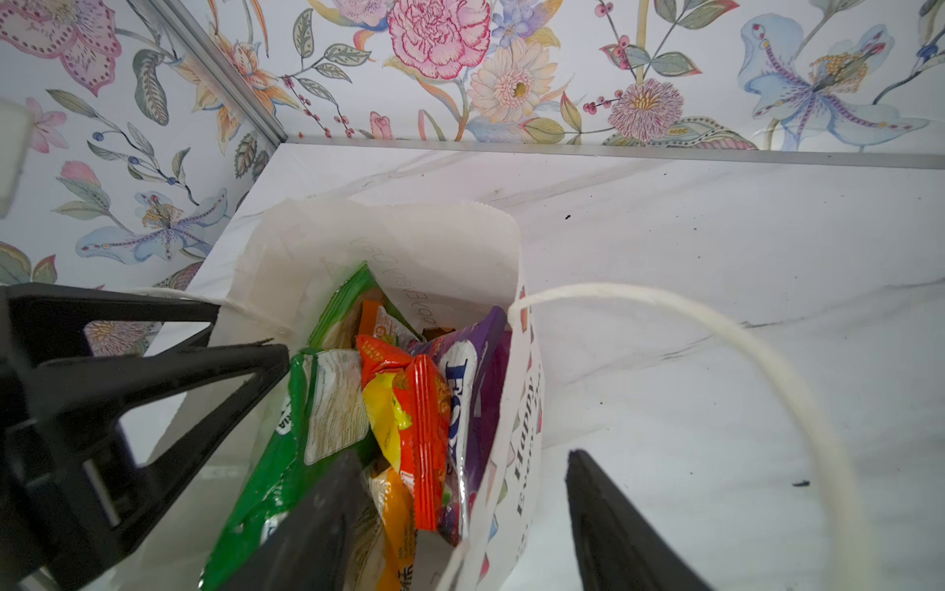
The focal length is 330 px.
How much approach distance remains between the fingertips and the paper bag @ <287, 281> (centimetres)? Number only. Answer: 12.4
The paper bag @ <287, 281>: left or right of the hand? Answer: left
